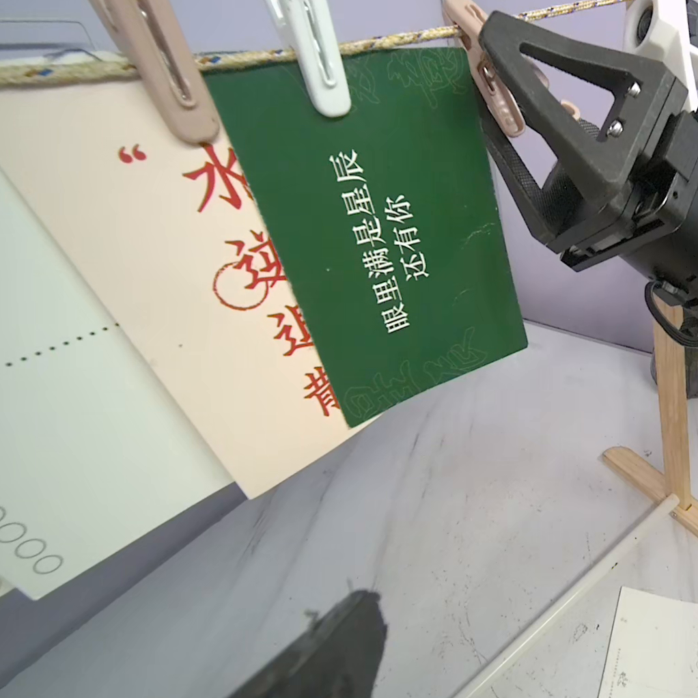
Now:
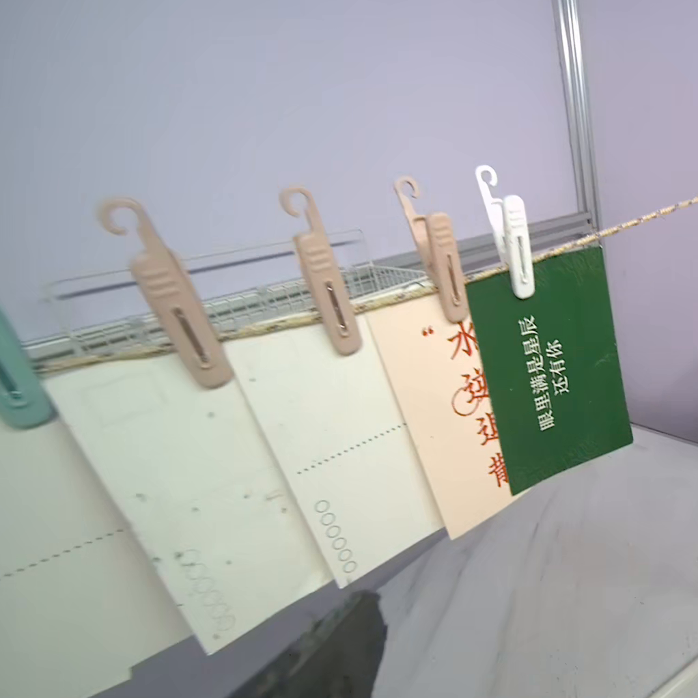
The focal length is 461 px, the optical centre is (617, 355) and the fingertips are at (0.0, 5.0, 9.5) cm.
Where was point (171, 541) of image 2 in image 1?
out of view
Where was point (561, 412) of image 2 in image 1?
[418, 307]
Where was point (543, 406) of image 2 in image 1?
[388, 297]
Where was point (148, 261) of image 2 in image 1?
out of view
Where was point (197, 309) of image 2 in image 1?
out of view
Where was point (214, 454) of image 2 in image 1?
out of view
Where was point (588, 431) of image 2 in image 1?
[464, 334]
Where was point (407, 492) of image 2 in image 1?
[148, 435]
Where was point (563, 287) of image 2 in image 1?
[404, 109]
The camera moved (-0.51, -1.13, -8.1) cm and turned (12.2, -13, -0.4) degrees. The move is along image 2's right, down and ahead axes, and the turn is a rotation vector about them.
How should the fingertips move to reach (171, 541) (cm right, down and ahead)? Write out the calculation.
Same point in image 1: out of view, so can't triangulate
Estimated depth: about 20.9 cm
Right of the camera: about -20.3 cm
Down from the camera: about 8.0 cm
Offset = (right, down, depth) - fingertips = (-20.3, 8.0, 20.9) - (0.0, 5.0, 9.5) = (-20.3, 3.0, 11.4) cm
Between the fingers? no
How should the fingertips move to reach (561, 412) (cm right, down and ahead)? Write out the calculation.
Same point in image 1: (418, 307)
Lens distortion: small
Corrected for the turn = (418, 307) rotated by (-12.2, 13, 0.4) degrees = (533, 405)
Disparity in x = 533 - 561 = -28 px
Pixels from centre = 533 - 617 = -84 px
Depth = (focal length * move right - pixels from centre * move ahead) / disparity = (461 * (-0.51) - (-84) * (-8.1)) / (-28) = (-235.11 - 680.4) / (-28) = -915.51 / (-28) = 32.7 cm
Right of the camera: about -4.0 cm
Down from the camera: about 3.8 cm
Offset = (right, down, depth) - fingertips = (-4.0, 3.8, 32.7) - (0.0, 5.0, 9.5) = (-4.0, -1.2, 23.2) cm
Between the fingers? no
